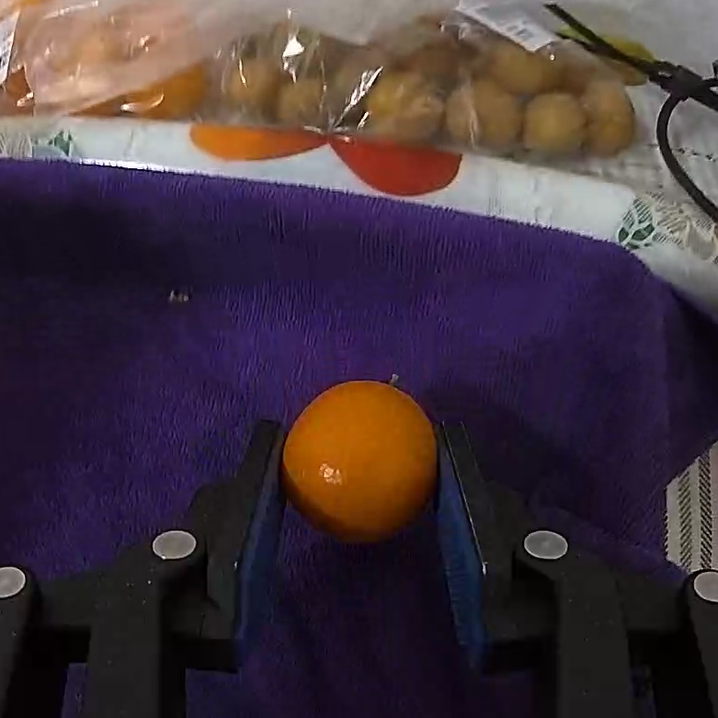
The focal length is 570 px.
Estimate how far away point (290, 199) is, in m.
0.140
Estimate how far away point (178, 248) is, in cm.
15.0
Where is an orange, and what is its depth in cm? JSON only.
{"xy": [360, 450], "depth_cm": 10.0}
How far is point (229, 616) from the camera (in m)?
0.066
